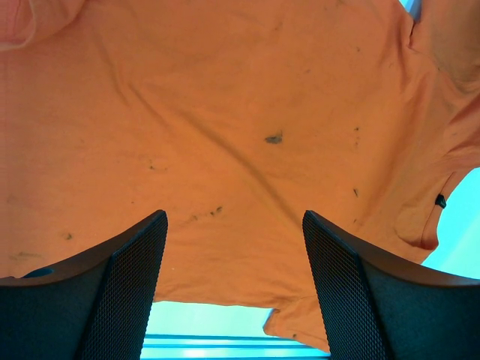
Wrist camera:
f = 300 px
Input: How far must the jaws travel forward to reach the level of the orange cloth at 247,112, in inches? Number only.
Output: 7.0
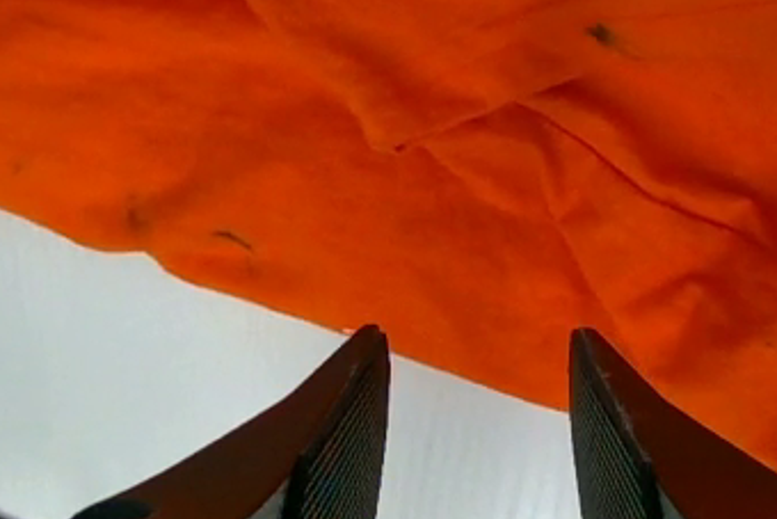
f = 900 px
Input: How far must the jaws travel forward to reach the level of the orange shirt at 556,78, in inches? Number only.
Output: 3.7
